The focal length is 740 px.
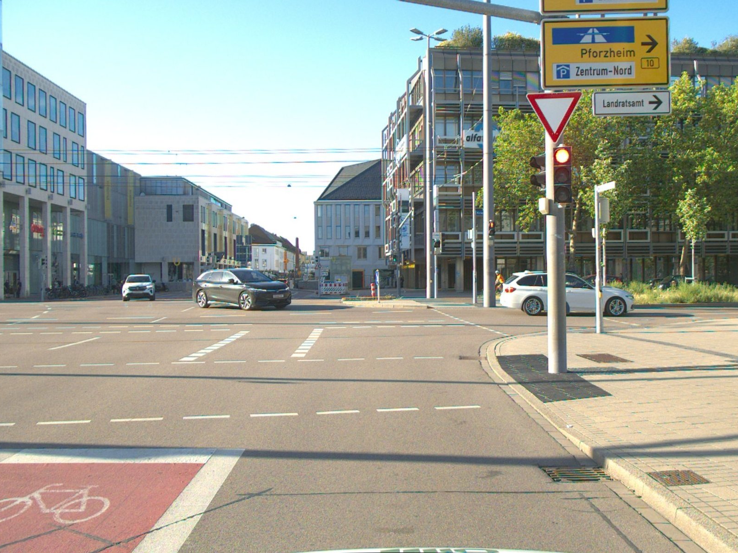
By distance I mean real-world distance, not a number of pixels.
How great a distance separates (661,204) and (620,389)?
52.8 meters

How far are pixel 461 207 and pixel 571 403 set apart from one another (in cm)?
5781

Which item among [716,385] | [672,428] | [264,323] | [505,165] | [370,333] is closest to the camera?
[672,428]

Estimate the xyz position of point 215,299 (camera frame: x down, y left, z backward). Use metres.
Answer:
(0.88, 6.07, -29.80)

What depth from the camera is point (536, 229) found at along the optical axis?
67899 mm

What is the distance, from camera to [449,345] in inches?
608

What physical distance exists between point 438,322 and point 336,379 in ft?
38.4

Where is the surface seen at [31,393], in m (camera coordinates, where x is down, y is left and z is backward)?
(1.37, 4.14, -9.33)

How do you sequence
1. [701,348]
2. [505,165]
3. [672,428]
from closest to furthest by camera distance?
[672,428]
[701,348]
[505,165]

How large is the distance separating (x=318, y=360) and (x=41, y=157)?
233 ft

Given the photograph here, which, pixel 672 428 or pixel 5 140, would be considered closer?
pixel 672 428

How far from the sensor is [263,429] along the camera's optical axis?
288 inches

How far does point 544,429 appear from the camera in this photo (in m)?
7.27

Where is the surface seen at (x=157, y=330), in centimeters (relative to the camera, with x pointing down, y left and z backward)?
(137, 560, -2005)

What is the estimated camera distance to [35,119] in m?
74.0

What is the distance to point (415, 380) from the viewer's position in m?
10.5

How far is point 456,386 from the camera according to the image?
9970mm

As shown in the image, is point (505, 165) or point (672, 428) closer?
point (672, 428)

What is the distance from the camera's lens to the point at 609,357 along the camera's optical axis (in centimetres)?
1299

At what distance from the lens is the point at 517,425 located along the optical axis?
24.7 ft

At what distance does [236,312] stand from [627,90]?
62.5 feet

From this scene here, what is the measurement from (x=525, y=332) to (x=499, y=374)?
7.86m

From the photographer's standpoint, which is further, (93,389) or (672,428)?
(93,389)
